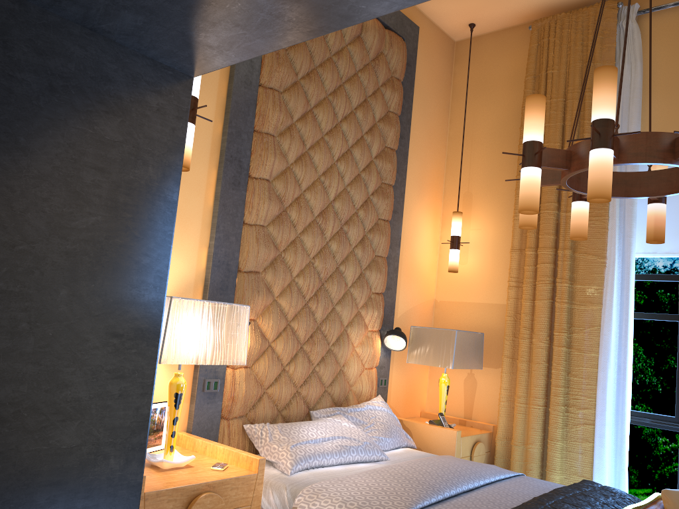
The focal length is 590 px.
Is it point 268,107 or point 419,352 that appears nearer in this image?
point 268,107

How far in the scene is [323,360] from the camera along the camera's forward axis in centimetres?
412

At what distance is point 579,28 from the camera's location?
470cm

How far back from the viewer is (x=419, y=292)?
5.21 m

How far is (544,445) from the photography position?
14.7 feet

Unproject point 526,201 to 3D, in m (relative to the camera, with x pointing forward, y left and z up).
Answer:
(2.58, -0.82, 0.29)

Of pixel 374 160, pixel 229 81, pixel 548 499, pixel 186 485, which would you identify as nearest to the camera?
pixel 186 485

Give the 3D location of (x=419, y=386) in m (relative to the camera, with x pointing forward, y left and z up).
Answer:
(5.23, -0.71, -1.07)

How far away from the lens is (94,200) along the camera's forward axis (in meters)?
1.62

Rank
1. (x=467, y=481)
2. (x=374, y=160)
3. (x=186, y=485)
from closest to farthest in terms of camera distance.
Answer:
(x=186, y=485), (x=467, y=481), (x=374, y=160)

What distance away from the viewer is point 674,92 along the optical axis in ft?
14.3

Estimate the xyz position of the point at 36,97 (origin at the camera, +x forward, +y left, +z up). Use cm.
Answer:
(150, 78, 43)

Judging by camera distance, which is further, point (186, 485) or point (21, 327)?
point (186, 485)

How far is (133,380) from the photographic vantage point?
1721 millimetres

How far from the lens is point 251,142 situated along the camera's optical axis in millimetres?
3628

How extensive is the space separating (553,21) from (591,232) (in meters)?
1.82

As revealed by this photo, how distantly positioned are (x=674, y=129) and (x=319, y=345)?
3.04m

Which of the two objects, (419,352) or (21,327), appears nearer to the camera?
(21,327)

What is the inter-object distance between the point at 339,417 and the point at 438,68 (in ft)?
11.0

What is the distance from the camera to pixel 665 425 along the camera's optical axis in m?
4.31

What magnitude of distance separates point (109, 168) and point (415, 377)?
3.96 m

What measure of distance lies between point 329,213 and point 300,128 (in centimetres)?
62

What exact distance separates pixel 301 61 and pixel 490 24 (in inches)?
90.1
